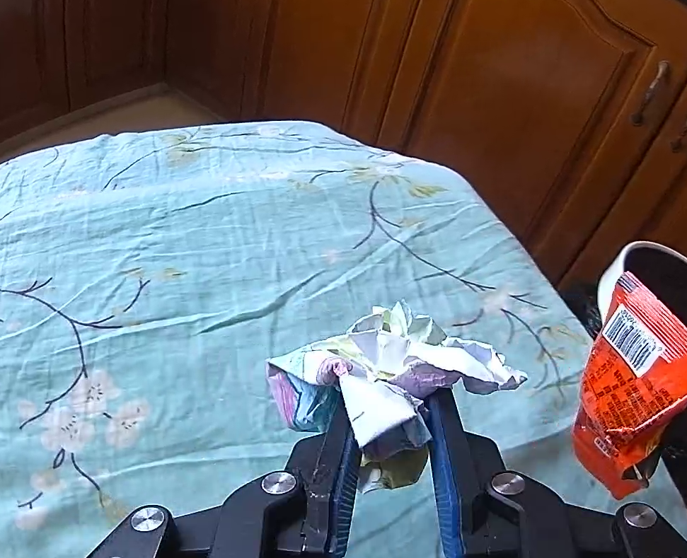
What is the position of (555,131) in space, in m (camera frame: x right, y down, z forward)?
(0.326, -0.234, 0.598)

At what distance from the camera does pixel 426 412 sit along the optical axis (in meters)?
0.099

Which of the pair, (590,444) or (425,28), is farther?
(425,28)

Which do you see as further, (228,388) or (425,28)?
(425,28)

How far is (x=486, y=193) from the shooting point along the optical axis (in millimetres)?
741

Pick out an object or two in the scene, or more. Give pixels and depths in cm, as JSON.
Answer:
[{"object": "teal flowered tablecloth", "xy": [93, 287], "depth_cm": 21.7}]

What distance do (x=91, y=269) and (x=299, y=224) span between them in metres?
0.135

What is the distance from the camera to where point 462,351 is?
0.110 meters

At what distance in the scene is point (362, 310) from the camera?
24.2 cm

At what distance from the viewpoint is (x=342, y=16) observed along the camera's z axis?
0.758 m

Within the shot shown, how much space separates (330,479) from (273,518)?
1.4 centimetres

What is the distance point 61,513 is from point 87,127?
1.343 metres

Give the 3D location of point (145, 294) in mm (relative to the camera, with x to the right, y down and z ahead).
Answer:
(-109, 8, 222)

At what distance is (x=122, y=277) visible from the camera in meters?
0.226

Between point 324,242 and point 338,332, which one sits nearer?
point 338,332

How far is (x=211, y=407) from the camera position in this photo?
0.610ft

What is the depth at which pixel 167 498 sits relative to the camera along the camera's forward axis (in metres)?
0.153

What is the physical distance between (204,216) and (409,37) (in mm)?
605
